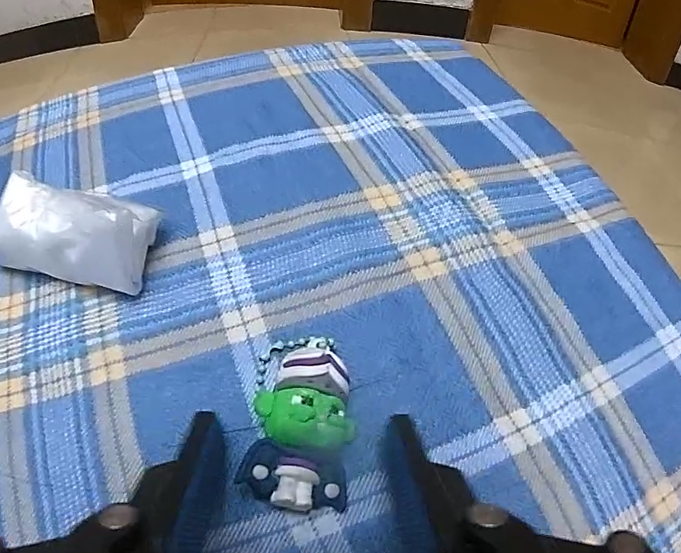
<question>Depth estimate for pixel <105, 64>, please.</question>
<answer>136.1 cm</answer>
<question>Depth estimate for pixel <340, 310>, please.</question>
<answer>15.8 cm</answer>
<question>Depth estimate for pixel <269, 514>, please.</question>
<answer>11.6 cm</answer>
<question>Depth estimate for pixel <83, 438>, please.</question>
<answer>12.4 cm</answer>
